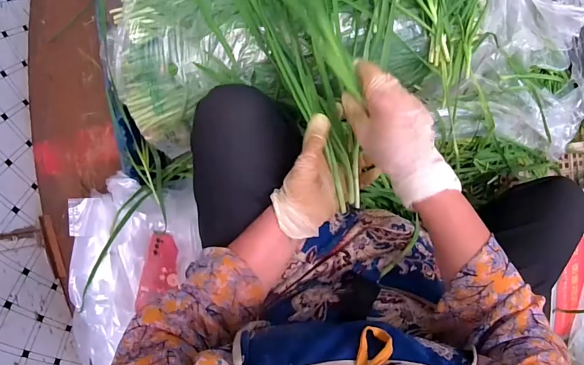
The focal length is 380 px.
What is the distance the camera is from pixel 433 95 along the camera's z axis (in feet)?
1.797

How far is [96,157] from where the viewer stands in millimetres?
856

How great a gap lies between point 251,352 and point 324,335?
0.196 ft

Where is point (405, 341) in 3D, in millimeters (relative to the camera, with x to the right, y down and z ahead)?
(91, 134, 283)

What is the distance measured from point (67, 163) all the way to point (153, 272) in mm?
428

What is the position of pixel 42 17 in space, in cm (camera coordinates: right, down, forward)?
(-75.8, -45.3, 85.9)

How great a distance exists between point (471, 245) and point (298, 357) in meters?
0.185

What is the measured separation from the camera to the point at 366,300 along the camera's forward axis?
15.74 inches

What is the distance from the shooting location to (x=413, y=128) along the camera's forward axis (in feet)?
1.102

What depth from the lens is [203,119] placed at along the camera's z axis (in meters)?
0.443

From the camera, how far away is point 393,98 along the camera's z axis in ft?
1.105

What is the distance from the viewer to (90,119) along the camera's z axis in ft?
2.860

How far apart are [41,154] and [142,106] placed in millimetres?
538

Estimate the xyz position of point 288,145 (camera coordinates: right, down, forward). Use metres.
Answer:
(-0.005, -0.046, 0.469)

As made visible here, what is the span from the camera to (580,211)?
0.429 metres

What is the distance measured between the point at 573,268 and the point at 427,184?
19.21 inches

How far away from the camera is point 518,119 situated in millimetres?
613

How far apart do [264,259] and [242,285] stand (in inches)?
1.46
